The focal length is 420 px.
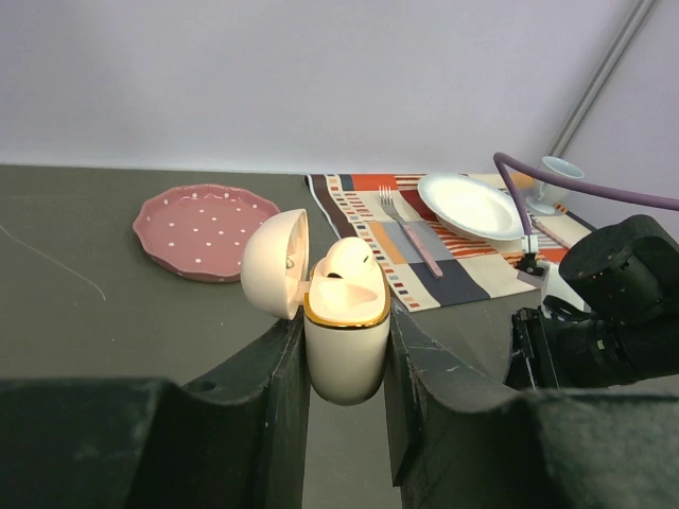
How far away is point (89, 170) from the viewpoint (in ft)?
1.98

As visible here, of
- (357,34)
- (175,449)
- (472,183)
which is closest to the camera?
(175,449)

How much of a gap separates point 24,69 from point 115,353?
415 mm

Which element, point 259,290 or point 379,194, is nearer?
point 259,290

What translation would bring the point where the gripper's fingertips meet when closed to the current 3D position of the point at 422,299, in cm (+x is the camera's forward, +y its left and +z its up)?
(40.9, -10.4, -4.1)

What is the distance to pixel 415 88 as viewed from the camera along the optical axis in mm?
750

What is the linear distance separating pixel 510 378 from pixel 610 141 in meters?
0.70

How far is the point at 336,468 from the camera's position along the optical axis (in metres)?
0.36

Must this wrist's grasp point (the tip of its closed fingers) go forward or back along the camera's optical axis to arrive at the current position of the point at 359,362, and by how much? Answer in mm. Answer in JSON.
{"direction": "back", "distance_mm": 43}

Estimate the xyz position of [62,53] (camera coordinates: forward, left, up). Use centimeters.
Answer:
(53.7, 37.1, 26.4)

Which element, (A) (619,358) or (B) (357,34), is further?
(B) (357,34)

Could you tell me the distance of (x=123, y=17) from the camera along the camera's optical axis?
53.5 centimetres

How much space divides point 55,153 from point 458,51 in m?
0.68

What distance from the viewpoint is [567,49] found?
31.81 inches

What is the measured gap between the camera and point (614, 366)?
0.31 m

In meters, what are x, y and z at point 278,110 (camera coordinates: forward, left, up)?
(0.688, 0.111, 0.240)

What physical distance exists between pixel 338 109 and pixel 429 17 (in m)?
0.21

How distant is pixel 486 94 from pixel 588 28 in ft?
0.75

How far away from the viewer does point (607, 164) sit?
34.12 inches

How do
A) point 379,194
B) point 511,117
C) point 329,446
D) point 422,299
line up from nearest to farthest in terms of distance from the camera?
point 329,446, point 422,299, point 379,194, point 511,117

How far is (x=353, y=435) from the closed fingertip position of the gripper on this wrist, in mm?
280

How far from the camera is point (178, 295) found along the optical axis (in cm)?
46.4

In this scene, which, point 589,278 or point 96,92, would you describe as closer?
point 589,278

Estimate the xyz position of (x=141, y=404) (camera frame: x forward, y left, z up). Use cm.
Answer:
(3.4, 1.7, -1.2)

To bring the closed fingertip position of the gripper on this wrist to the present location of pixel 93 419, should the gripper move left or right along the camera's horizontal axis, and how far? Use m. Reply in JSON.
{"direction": "left", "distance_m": 0.021}

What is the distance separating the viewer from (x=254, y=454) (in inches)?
2.27

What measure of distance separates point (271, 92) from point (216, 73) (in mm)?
88
